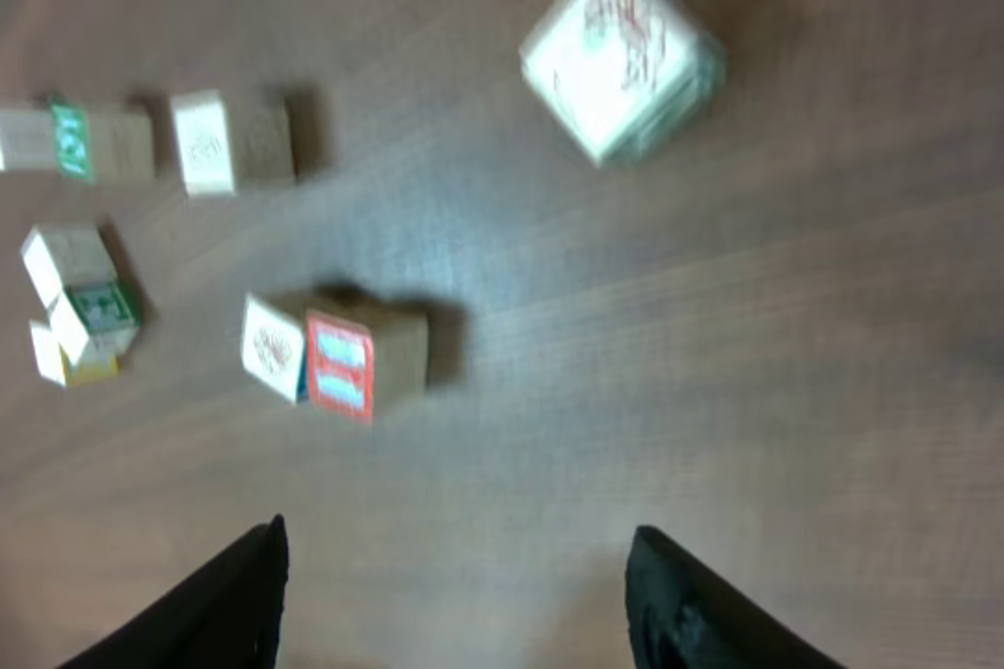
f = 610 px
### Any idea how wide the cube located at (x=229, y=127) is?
3.9 centimeters

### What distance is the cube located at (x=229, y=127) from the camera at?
20.8 centimeters

